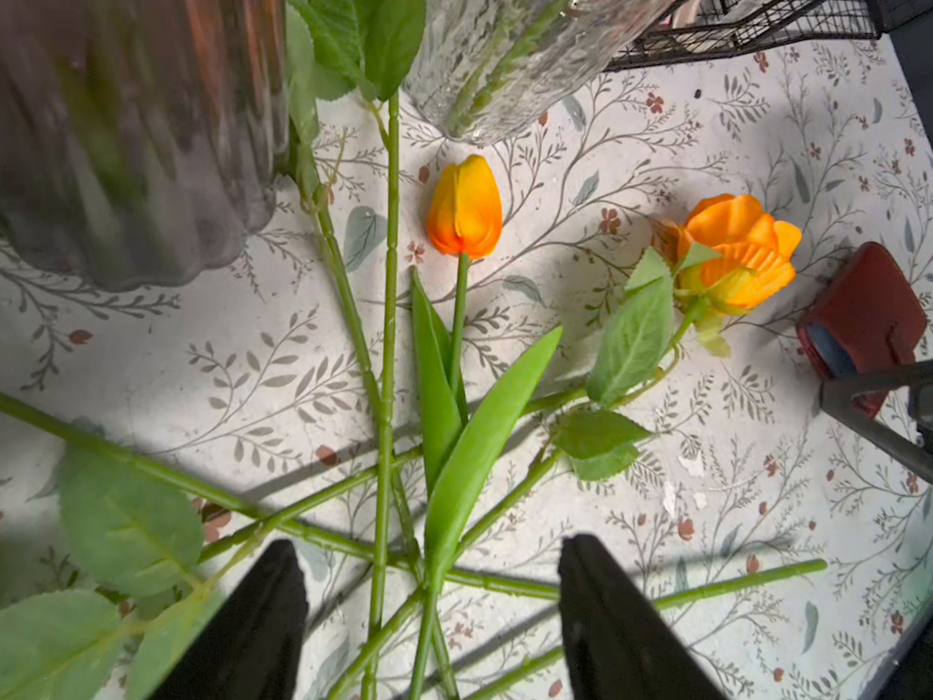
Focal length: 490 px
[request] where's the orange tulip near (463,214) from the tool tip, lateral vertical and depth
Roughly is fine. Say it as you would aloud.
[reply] Right by two centimetres; up by two centimetres; forward by fourteen centimetres.
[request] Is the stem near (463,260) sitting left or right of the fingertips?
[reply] Right.
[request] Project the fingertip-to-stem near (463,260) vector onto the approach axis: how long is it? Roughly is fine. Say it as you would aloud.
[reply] Fourteen centimetres.
